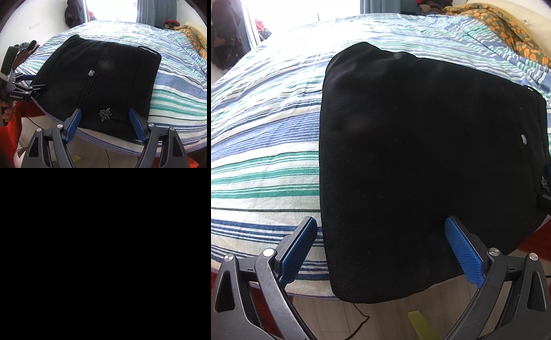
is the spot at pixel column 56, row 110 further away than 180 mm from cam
no

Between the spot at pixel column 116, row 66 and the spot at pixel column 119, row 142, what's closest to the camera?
the spot at pixel column 119, row 142

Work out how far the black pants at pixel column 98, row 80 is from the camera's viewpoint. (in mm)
approx. 131 mm

